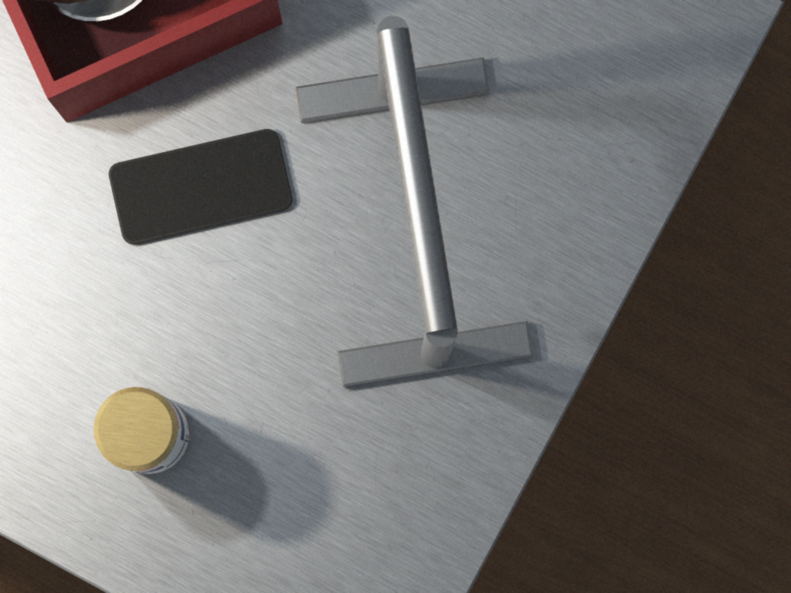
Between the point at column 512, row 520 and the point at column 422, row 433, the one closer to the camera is the point at column 422, row 433.
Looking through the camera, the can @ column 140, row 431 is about 1.97 metres away.
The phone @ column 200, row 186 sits 2.10 metres from the camera.
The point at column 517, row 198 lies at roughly 2.11 metres from the camera.
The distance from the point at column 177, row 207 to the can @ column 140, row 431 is 0.22 metres.
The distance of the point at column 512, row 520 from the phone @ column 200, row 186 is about 0.74 metres.
